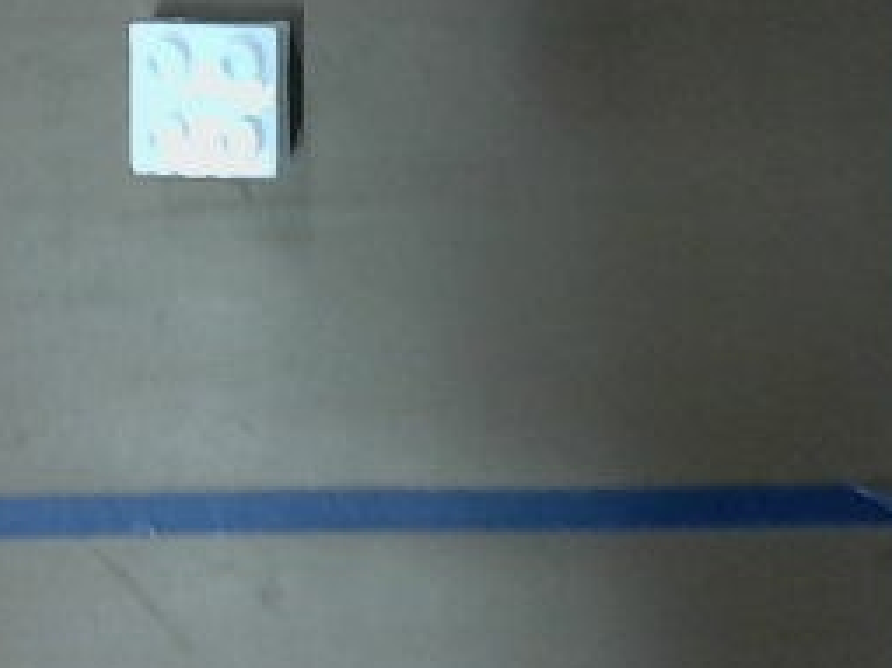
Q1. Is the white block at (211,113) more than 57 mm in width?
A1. no

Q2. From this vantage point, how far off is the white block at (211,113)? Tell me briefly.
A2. From where the picture was taken, the white block at (211,113) is about 13.8 in away.

